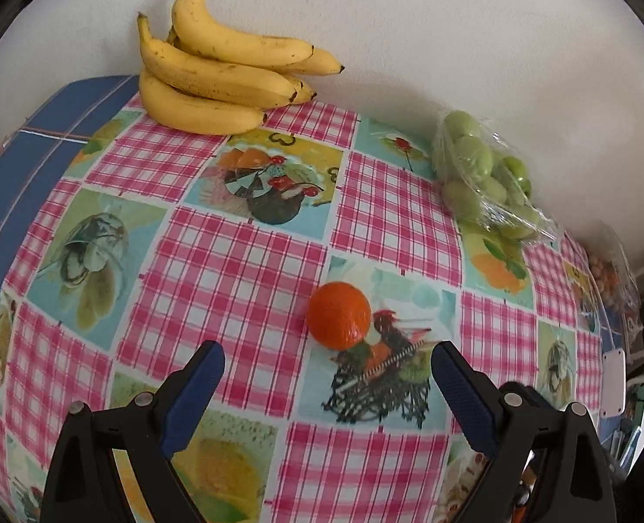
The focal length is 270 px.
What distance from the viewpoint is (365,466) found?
0.454 ft

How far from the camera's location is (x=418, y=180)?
26.7 centimetres

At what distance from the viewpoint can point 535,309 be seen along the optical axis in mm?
229

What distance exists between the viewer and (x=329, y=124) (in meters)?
0.27

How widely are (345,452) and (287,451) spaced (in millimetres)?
38

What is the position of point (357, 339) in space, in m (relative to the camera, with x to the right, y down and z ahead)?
(0.021, 0.047, 0.154)

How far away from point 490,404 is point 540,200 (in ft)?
1.38

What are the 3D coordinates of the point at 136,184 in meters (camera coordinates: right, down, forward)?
(-0.161, -0.068, 0.186)

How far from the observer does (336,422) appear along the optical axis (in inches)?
5.89

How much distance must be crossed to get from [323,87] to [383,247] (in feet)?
0.70

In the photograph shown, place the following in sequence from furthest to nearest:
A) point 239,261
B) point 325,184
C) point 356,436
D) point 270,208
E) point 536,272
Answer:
point 536,272 > point 325,184 > point 270,208 > point 239,261 > point 356,436

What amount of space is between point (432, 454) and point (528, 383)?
5.33 inches

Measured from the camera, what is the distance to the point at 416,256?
216 millimetres

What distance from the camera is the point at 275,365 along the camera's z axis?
0.16m

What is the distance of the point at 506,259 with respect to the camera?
0.814ft

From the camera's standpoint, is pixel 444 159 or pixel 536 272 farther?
pixel 536 272

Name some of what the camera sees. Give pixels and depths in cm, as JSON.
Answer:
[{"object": "orange mandarin", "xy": [338, 315], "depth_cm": 14.6}]
